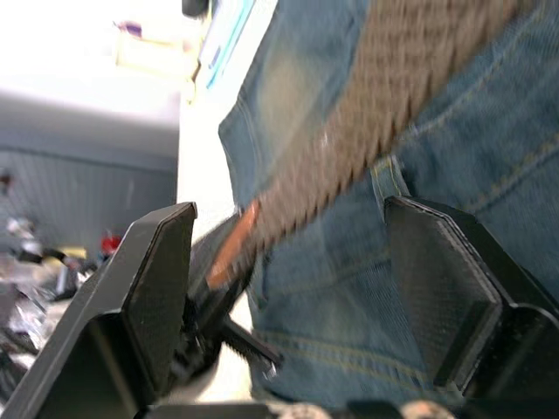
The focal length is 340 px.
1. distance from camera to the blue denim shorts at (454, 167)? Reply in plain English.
Depth: 14.8 cm.
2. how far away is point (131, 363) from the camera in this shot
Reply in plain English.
That's 6.2 cm.
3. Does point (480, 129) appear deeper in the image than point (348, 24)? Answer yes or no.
no
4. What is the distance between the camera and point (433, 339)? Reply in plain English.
About 7.4 cm from the camera.
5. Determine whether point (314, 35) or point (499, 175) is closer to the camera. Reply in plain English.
Point (499, 175) is nearer the lens.
